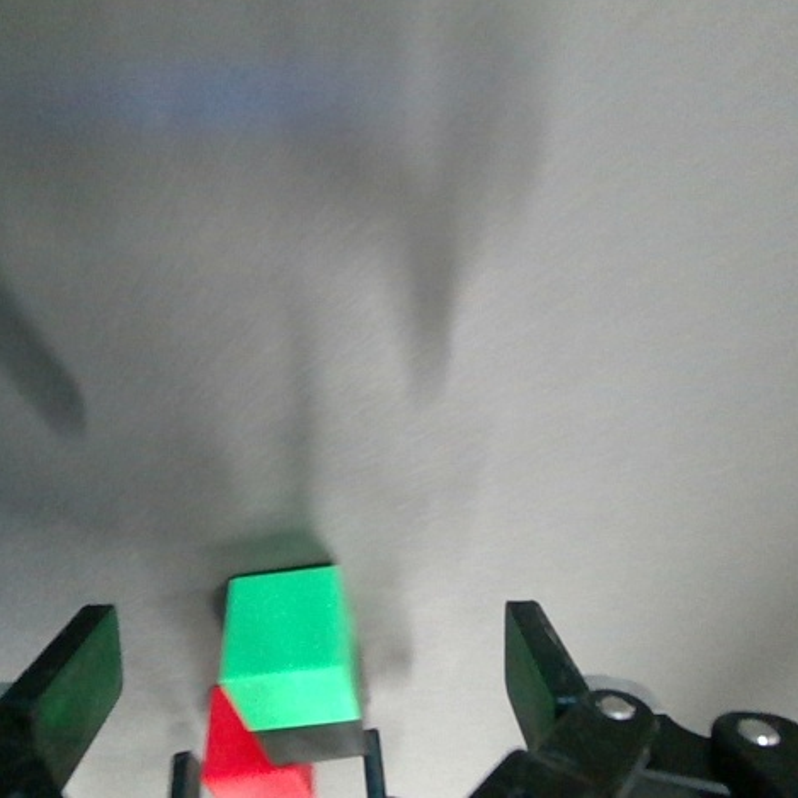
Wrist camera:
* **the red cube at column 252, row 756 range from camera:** 0.226 m
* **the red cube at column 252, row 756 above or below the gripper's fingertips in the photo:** below
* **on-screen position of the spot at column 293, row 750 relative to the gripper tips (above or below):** below
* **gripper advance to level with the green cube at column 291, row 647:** 0.023 m
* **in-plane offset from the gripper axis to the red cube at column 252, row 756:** 0.025 m to the left and 0.067 m down
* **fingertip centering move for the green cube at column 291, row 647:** 0.008 m to the left and 0.011 m down
